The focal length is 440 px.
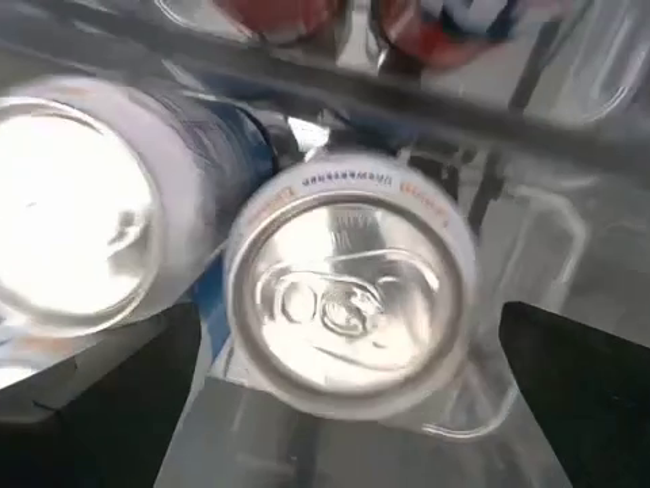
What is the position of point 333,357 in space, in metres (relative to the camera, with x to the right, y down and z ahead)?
(0.002, 0.025, 0.099)

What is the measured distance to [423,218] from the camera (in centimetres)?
9.5

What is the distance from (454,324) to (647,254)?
175 mm

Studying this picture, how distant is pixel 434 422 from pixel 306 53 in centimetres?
20.2

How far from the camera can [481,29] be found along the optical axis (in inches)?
7.54

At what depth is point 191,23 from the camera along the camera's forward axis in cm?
19.5

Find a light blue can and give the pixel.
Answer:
(351, 301)

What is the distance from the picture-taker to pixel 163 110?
0.10 metres

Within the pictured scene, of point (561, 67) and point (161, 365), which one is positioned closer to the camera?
point (161, 365)

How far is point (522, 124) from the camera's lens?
200mm

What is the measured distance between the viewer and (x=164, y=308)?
10.6cm

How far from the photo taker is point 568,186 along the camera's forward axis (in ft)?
0.68

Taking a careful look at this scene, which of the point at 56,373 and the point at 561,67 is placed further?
the point at 561,67

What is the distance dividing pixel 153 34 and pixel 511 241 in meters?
0.19

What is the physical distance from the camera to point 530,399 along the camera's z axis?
9.5 centimetres

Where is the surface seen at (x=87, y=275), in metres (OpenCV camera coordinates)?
(-0.054, 0.007, 0.097)

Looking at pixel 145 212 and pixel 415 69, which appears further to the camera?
pixel 415 69

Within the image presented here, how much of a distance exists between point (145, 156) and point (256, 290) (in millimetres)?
37
